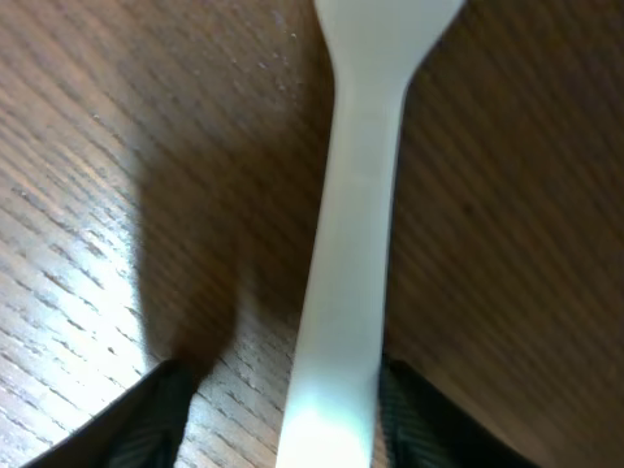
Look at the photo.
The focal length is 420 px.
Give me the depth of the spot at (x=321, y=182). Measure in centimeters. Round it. 8 cm.
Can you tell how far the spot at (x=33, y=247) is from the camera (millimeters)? 81 mm.
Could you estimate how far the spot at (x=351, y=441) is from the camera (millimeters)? 87 mm.
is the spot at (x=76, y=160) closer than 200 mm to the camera Yes.
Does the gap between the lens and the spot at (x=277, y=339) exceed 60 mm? Yes.
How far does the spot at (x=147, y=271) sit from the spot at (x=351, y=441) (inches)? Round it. 2 in.
